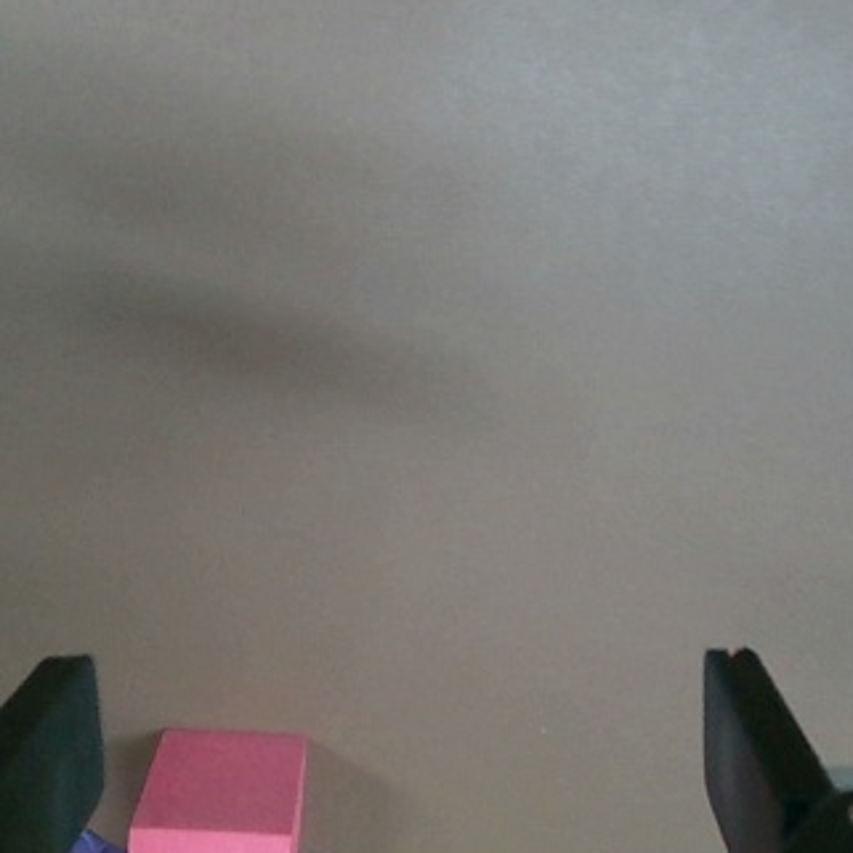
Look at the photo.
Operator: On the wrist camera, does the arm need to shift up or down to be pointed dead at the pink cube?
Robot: down
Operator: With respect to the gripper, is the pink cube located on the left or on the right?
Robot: left
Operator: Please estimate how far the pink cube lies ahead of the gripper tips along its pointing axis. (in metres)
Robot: approx. 0.189 m
